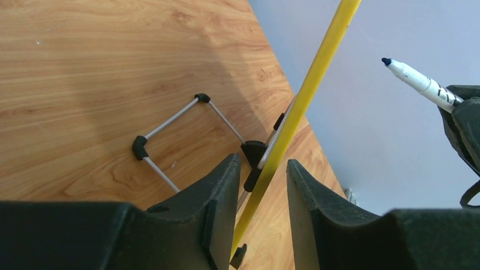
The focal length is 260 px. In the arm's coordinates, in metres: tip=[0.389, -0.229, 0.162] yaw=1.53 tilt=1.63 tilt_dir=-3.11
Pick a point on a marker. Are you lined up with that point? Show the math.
Marker: at (441, 96)
Going straight down, the gripper lands at: (118, 229)
Gap right in the image ≈ 0.041 m
Gap up in the image ≈ 0.028 m
Image right, in the arm's axes = (cos(yaw), sin(yaw)) = (cos(1.53), sin(1.53)) = (0.041, 0.999)
Image up, in the arm's axes = (-sin(yaw), cos(yaw)) = (-0.999, 0.041)
Move = gap right * image right + gap up * image up = 0.041 * (0.041, 0.999) + 0.028 * (-0.999, 0.041) = (-0.026, 0.042) m
Goal = tip + move = (0.389, -0.229) + (-0.026, 0.042) = (0.363, -0.187) m
Length of the move = sqrt((-0.026)^2 + 0.042^2) = 0.049 m
Lined up (within 0.02 m)? 0.049 >= 0.02, so no
